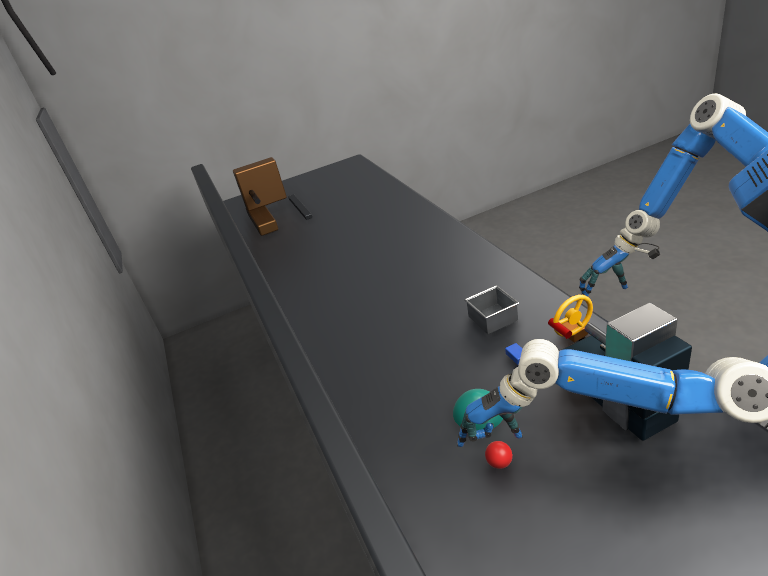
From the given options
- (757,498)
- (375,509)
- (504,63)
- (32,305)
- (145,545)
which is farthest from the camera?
(504,63)

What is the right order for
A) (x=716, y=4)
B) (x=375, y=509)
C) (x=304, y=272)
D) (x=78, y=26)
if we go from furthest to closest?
1. (x=716, y=4)
2. (x=78, y=26)
3. (x=304, y=272)
4. (x=375, y=509)

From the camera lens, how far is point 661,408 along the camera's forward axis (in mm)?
915

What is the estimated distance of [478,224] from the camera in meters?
3.753

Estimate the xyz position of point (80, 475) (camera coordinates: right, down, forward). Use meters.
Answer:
(-0.715, 0.442, 1.299)

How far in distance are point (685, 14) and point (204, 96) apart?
10.882 ft

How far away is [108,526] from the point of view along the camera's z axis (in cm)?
133.9

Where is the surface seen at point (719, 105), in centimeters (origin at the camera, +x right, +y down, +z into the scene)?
(83.5, -45.4, 137.1)

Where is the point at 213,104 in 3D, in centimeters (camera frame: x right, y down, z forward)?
(-88.2, -94.9, 285.0)

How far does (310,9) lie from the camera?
2.836m

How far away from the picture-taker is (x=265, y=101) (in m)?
2.949

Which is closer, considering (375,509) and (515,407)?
(375,509)

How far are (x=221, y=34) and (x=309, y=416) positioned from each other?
7.588 feet

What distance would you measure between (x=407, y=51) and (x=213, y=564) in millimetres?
2727

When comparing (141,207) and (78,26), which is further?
(141,207)

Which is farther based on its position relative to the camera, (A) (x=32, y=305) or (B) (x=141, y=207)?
(B) (x=141, y=207)

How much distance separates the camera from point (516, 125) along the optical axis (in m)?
3.675

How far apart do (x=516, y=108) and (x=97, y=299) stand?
9.044ft

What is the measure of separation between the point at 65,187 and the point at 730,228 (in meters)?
3.463

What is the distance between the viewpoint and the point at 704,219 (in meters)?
3.290

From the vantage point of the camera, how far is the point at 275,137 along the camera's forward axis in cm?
305.7

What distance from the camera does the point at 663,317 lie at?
106.3 centimetres

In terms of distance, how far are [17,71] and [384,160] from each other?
74.39 inches
